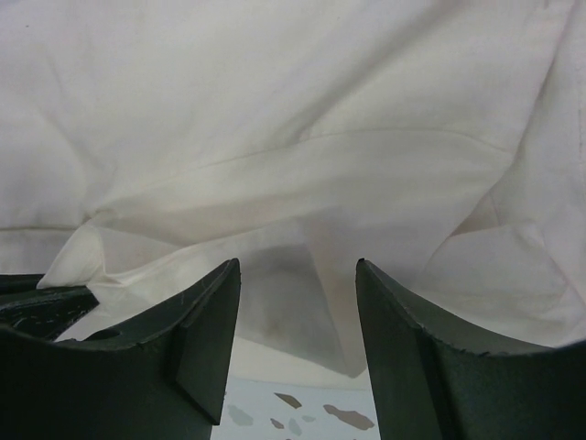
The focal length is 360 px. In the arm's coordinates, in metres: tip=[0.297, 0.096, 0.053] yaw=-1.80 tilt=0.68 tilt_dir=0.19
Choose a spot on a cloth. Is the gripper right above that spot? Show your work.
Cloth: at (299, 137)
Going straight down, the gripper lands at: (321, 242)
Gap right in the image ≈ -0.012 m
Gap up in the image ≈ 0.052 m
Image right, in the arm's axes = (cos(yaw), sin(yaw)) = (cos(-1.80), sin(-1.80)) = (-0.227, -0.974)
Image up, in the arm's axes = (-sin(yaw), cos(yaw)) = (0.974, -0.227)
Move = gap right × image right + gap up × image up = -0.012 × (-0.227, -0.974) + 0.052 × (0.974, -0.227) = (0.053, 0.000) m
Goal = tip + move = (0.297, 0.096) + (0.053, 0.000) = (0.350, 0.096) m
Length of the move = √(0.053² + 0.000²) = 0.053 m
Lined up (within 0.02 m)? 0.053 ≥ 0.02, so no
